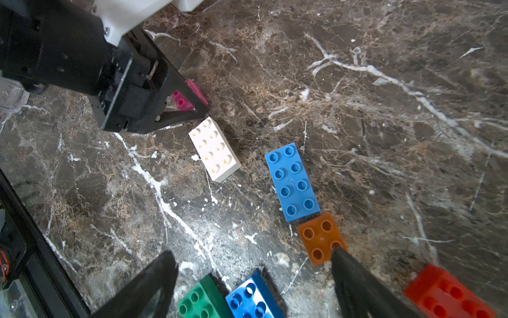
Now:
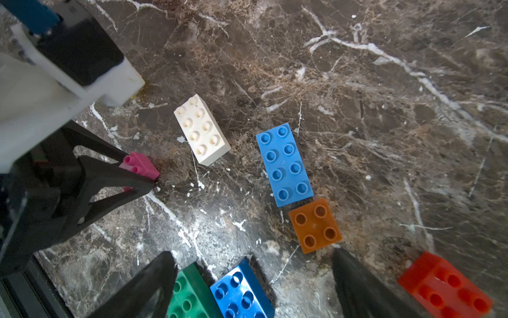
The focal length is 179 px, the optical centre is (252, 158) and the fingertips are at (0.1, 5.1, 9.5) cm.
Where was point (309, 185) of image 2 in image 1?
[316, 201]
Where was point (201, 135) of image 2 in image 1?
[214, 155]
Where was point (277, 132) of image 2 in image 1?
[284, 151]
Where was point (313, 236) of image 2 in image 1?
[320, 250]
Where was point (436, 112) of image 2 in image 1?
[434, 129]
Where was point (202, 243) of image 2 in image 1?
[216, 255]
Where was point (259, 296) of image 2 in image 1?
[271, 306]
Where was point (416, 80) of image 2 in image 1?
[414, 99]
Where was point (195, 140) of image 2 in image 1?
[209, 159]
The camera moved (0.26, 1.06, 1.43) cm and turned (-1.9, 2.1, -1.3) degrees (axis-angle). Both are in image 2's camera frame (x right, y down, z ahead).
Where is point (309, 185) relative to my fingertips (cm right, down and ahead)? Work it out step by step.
In image 1: (316, 201)
Lens distortion: small, but non-square pixels can throw off triangulation
Estimated depth ≈ 14.7 cm
Right of the camera = (x − centre x) × depth / focal length = (309 − 252) × 14.7 / 179 = 4.7 cm
Down from the camera = (y − centre y) × depth / focal length = (185 − 158) × 14.7 / 179 = 2.2 cm
From the fingertips = (right, down, depth) − fingertips = (4.7, 2.2, 14.7) − (0.1, 5.1, 9.5) = (4.6, -2.9, 5.2) cm
If I closed now, would that point be between the fingertips? no
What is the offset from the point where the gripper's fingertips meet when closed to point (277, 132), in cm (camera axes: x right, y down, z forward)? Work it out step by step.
In image 1: (284, 151)
Lens distortion: small
Without the rotation = (284, 151) rotated by (1.9, -2.1, 1.3) degrees = (278, 146)
Disparity in y = 146 − 132 = 14 px
Pixels from centre = 146 − 158 = -12 px
Depth = (focal length × move down − pixels from centre × move ahead) / disparity = (179 × 1.06 − (-12) × 1.43) / 14 = (189.74 − (-17.16)) / 14 = 206.9 / 14 = 14.8 cm
Right of the camera ≈ 2.0 cm
Down from the camera ≈ -2.0 cm
From the fingertips = (right, down, depth) − fingertips = (2.0, -2.0, 14.8) − (0.1, 5.1, 9.5) = (1.9, -7.1, 5.3) cm
If I closed now, would that point be between the fingertips? no
